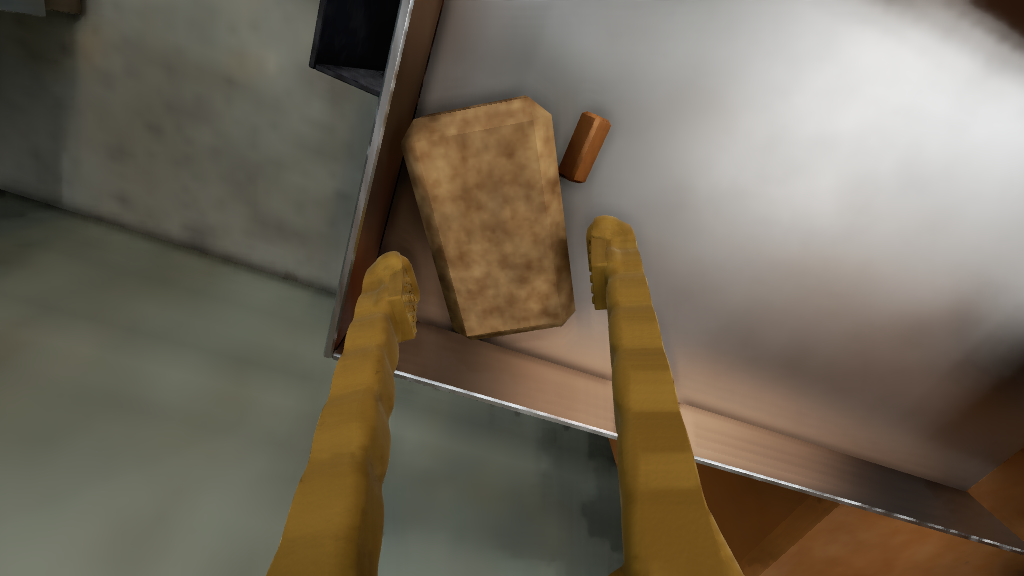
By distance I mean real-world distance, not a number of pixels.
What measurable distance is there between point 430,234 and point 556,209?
51 millimetres

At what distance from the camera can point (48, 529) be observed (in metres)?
0.461

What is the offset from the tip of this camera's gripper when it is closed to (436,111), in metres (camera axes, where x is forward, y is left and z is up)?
(0.005, 0.028, 0.067)

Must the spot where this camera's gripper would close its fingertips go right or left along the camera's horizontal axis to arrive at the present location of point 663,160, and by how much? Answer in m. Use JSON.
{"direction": "right", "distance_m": 0.076}

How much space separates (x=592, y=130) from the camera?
17.7cm

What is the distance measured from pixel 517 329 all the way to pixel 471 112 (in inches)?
3.52

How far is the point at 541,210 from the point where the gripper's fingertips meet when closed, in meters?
0.032

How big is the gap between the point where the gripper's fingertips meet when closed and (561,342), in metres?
0.082

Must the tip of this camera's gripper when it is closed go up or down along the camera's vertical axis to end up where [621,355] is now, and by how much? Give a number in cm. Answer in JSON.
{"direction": "down", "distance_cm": 2.6}

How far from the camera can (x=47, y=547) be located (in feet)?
1.471

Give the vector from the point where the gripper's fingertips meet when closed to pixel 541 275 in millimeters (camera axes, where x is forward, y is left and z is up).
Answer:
(-8, -17, -6)

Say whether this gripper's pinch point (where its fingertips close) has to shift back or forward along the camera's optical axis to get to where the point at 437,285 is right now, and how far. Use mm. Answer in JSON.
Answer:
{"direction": "forward", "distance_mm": 44}

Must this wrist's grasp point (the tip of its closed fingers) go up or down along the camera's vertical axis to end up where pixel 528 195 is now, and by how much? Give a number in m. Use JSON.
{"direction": "up", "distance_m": 0.023}

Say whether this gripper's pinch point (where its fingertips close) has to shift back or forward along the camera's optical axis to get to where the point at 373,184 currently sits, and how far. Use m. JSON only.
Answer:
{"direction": "back", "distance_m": 0.023}

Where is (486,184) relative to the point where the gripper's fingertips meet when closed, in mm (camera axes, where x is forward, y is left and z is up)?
(-25, 4, 27)

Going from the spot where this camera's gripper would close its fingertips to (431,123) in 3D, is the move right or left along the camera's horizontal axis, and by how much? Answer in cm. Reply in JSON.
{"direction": "left", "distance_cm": 2.4}

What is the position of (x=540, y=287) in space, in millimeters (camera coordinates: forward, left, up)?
(168, -12, 0)

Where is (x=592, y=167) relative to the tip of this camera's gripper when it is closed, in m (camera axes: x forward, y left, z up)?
(0.017, -0.043, 0.046)

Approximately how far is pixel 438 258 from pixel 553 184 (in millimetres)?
55

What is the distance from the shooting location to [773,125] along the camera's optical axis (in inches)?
7.20
